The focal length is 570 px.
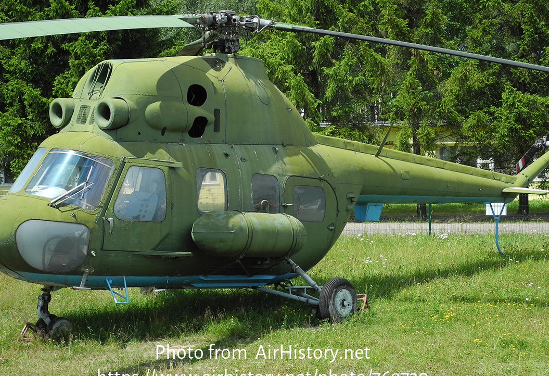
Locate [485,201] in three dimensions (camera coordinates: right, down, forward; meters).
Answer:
(4.85, 0.31, 13.20)

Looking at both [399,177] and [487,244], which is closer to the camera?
[399,177]

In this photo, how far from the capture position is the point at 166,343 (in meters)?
7.85

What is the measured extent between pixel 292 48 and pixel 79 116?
603 inches

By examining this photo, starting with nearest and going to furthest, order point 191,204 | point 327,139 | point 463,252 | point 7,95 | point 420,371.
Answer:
point 420,371, point 191,204, point 327,139, point 463,252, point 7,95

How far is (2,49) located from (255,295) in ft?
52.7

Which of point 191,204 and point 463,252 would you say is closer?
point 191,204

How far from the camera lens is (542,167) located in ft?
46.9

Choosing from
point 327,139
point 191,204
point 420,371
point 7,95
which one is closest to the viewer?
point 420,371

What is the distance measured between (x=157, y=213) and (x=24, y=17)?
1576cm

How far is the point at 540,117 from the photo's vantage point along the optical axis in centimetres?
2243

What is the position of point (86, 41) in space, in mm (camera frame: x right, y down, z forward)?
(-6358, -4926, 19114)

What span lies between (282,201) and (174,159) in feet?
6.33

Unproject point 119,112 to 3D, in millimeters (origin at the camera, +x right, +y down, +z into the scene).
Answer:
(-2075, -1013, 7585)

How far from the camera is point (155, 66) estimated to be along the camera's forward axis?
8.16 m

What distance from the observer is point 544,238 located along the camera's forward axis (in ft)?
53.3

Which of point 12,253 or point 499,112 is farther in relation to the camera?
point 499,112

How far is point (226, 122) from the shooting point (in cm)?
870

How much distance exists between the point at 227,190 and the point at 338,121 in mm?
16289

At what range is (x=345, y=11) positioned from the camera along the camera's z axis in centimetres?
2306

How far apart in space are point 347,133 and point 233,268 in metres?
15.0

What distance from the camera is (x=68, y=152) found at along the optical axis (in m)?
7.47

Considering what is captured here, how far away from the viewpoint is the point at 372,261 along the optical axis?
13509 millimetres
